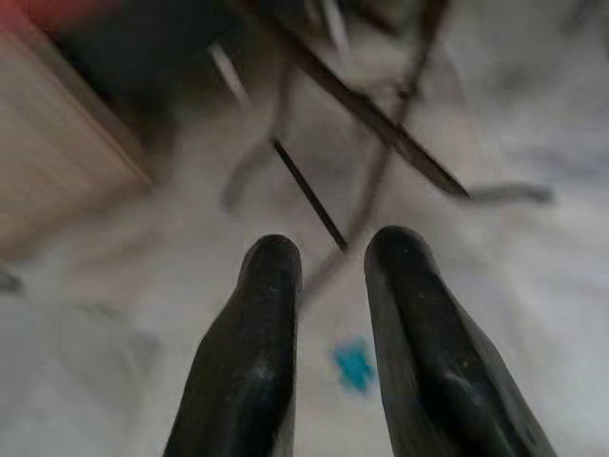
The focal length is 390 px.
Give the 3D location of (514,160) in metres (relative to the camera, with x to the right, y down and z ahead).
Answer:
(0.462, -0.147, 0.863)

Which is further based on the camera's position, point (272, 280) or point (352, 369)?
point (352, 369)

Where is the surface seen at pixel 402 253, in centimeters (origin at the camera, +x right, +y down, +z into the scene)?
(2.0, 0.6, 8.5)

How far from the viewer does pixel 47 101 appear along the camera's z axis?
883mm

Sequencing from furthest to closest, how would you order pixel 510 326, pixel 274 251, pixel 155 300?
pixel 155 300 > pixel 510 326 > pixel 274 251

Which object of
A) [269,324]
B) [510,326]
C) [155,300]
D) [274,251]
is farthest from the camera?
[155,300]

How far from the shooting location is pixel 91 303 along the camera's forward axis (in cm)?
94.1

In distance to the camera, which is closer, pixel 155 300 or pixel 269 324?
pixel 269 324

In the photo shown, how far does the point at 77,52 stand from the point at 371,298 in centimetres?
109.2

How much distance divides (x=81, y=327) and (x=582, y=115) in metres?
1.28

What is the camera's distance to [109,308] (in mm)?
918

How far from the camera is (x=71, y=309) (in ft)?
3.11

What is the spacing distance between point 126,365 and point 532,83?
3.856 feet

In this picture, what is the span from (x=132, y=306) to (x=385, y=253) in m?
0.94

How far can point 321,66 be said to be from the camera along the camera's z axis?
0.50 meters

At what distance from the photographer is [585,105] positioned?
2.901 ft

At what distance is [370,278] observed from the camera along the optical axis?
0.10 metres

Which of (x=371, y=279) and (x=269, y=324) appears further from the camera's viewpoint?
(x=371, y=279)

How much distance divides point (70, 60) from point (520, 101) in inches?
43.39

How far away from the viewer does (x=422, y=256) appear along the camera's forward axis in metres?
0.08

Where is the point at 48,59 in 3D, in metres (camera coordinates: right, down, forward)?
(-0.593, -0.375, 0.857)

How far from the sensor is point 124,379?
82.6cm

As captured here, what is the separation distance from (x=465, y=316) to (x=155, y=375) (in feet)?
2.89
